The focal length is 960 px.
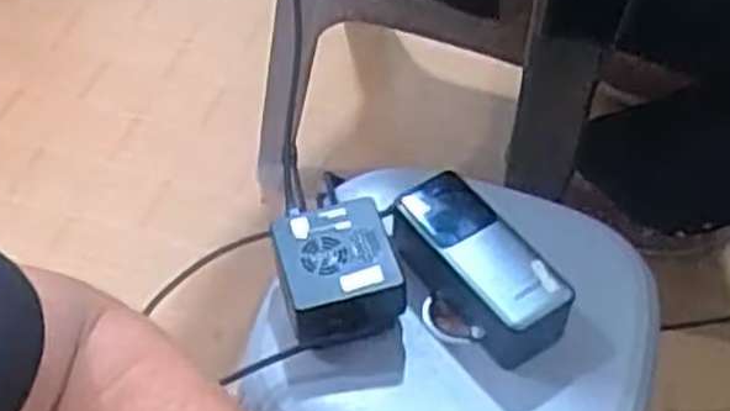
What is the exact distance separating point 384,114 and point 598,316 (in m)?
0.702

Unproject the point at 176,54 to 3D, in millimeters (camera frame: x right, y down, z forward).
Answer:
(-265, -212, 1330)

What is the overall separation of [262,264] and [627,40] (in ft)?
1.393

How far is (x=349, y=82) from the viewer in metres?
1.304

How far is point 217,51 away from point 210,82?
0.147 feet

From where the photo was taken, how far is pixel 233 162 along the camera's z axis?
1.117m

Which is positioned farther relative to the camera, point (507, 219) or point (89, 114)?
point (89, 114)

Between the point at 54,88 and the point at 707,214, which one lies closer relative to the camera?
the point at 707,214

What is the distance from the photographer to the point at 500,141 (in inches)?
48.06

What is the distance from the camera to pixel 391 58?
126.6cm

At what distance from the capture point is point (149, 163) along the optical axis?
3.741 feet

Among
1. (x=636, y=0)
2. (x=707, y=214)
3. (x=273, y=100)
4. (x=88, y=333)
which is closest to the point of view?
(x=88, y=333)

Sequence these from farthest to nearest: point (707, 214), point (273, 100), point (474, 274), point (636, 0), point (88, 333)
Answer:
point (273, 100), point (707, 214), point (636, 0), point (474, 274), point (88, 333)

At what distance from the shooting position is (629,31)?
821mm

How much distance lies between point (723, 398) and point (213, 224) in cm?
56.7

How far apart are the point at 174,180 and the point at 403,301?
0.557 metres

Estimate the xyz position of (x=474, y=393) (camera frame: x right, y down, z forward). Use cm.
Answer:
(6.9, 12.0, 62.1)

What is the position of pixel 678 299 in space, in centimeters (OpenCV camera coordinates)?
(34.3, 10.2, 107.9)

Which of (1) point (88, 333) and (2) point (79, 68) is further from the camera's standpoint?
(2) point (79, 68)

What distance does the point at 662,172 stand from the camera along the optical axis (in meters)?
0.881

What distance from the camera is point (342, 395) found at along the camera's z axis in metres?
0.612

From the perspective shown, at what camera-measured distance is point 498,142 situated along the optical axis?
4.006ft

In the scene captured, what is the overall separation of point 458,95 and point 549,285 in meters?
0.676
